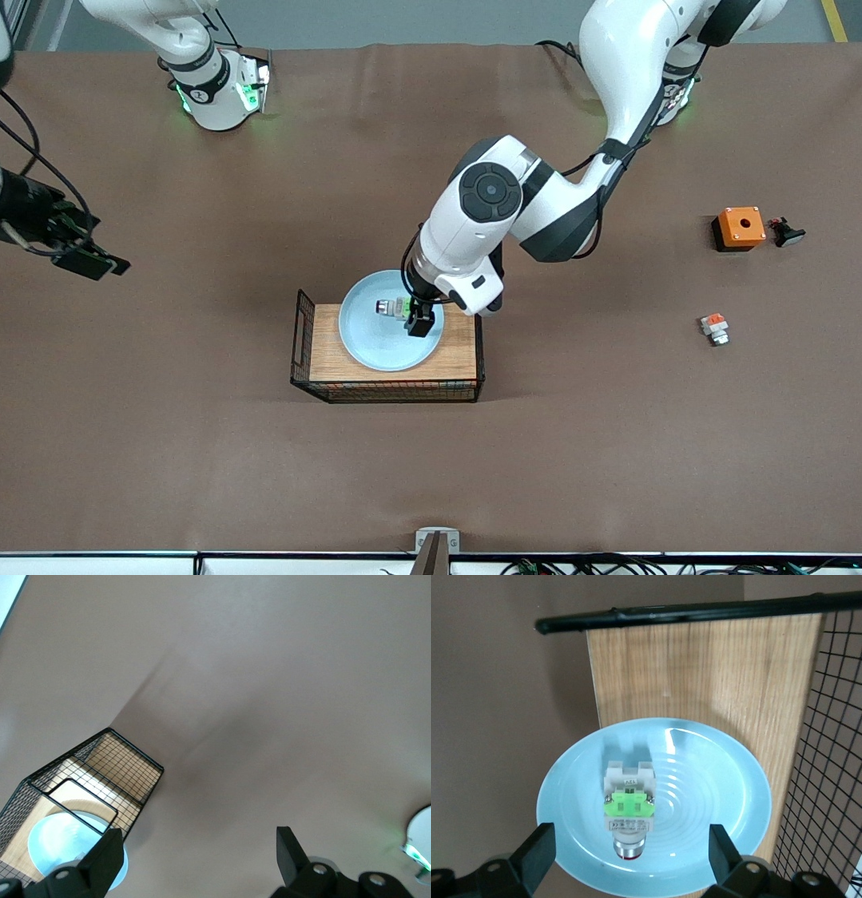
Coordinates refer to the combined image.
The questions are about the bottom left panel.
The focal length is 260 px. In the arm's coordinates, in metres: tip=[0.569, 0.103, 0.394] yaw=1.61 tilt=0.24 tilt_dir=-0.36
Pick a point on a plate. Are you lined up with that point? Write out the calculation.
Plate: at (58, 840)
Where the gripper would land: (228, 702)
Offset right in the picture ≈ -0.305 m
Offset up in the picture ≈ -0.222 m
Picture right, in the arm's axes = (cos(yaw), sin(yaw)) = (cos(1.61), sin(1.61)) = (-0.039, 0.999)
Picture up, in the arm's axes = (-sin(yaw), cos(yaw)) = (-0.999, -0.039)
Move = offset right × picture right + offset up × picture up = -0.305 × (-0.039, 0.999) + (-0.222) × (-0.999, -0.039) = (0.234, -0.296) m
New position = tip + move = (0.569, 0.103) + (0.234, -0.296) = (0.803, -0.193) m
Length of the move = √(0.234² + (-0.296)²) = 0.377 m
Lined up (within 0.02 m)? 0.377 ≥ 0.02, so no
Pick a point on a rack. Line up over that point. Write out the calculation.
Rack: at (81, 783)
Where the gripper would land: (228, 702)
Offset right in the picture ≈ -0.233 m
Offset up in the picture ≈ -0.101 m
Picture right, in the arm's axes = (cos(yaw), sin(yaw)) = (cos(1.61), sin(1.61)) = (-0.039, 0.999)
Picture up, in the arm's axes = (-sin(yaw), cos(yaw)) = (-0.999, -0.039)
Move = offset right × picture right + offset up × picture up = -0.233 × (-0.039, 0.999) + (-0.101) × (-0.999, -0.039) = (0.110, -0.229) m
New position = tip + move = (0.569, 0.103) + (0.110, -0.229) = (0.679, -0.126) m
Length of the move = √(0.110² + (-0.229)²) = 0.254 m
Already lined up (within 0.02 m)? 0.254 ≥ 0.02, so no
